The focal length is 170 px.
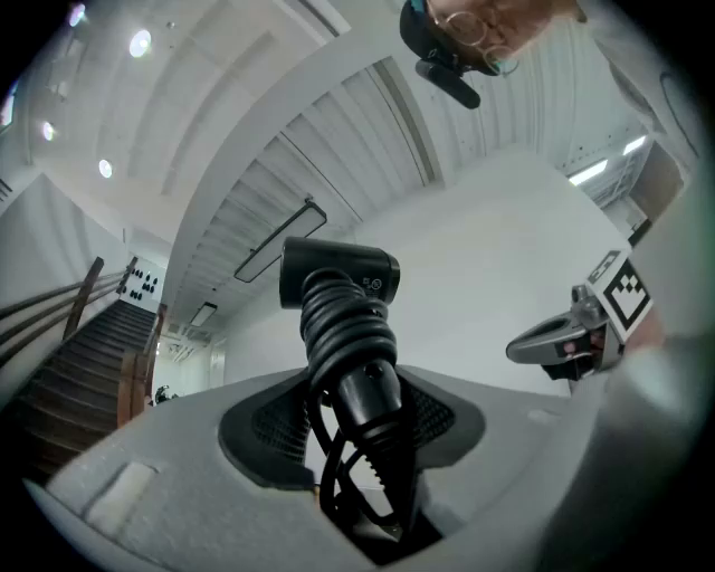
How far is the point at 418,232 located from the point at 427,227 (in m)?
0.088

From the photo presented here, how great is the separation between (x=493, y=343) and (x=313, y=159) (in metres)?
1.787

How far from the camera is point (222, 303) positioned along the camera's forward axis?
2.598 m

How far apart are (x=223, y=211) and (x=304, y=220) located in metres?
0.926

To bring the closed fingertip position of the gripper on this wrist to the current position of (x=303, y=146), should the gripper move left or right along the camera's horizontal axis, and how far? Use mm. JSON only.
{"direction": "left", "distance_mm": 412}

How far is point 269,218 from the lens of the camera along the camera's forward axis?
1522 millimetres

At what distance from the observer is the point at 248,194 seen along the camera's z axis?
1265mm

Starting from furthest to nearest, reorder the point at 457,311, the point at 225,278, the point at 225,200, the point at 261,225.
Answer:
the point at 225,278 > the point at 261,225 > the point at 225,200 > the point at 457,311

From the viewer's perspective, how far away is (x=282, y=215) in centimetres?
153.0

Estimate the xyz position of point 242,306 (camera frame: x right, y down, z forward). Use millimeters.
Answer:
(-2104, 439, 2787)

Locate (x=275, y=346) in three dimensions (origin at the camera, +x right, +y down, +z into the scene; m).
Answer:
(-0.955, 0.757, 1.820)

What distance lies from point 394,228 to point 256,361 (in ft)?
7.657

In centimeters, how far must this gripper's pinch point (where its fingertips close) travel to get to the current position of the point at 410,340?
105.8

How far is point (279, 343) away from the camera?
1794 mm

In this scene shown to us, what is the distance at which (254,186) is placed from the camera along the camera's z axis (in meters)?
1.215

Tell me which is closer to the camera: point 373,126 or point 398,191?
point 373,126

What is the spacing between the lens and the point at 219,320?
307.9 cm

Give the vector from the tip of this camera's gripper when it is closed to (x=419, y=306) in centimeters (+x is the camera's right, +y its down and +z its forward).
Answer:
(42.7, 10.8, 99.9)

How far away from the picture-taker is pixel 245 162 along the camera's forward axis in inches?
38.98

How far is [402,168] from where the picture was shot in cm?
133.4

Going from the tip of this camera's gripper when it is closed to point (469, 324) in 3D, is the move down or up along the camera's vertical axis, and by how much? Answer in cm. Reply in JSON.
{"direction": "down", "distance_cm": 19.6}

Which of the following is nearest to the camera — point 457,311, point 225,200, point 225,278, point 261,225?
point 457,311

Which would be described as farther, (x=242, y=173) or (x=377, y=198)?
(x=377, y=198)

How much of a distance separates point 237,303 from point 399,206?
3037mm

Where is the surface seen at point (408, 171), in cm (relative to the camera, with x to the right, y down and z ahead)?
(48.5, -103.9, 136.4)

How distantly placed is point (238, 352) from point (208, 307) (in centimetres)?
86.4
